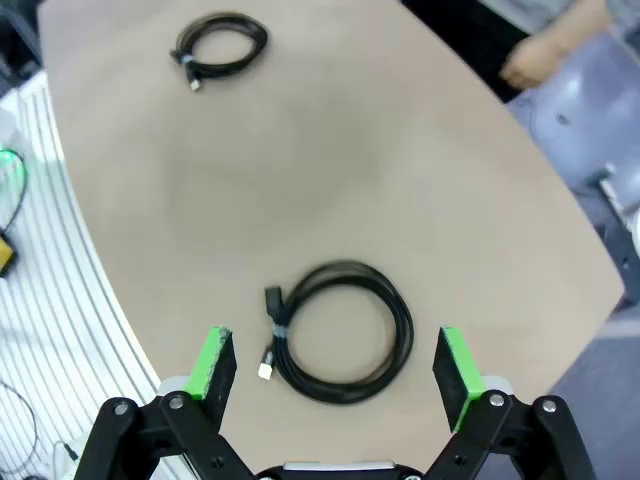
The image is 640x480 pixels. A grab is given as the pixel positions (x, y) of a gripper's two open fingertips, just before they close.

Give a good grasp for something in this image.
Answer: [[333, 254], [336, 297]]

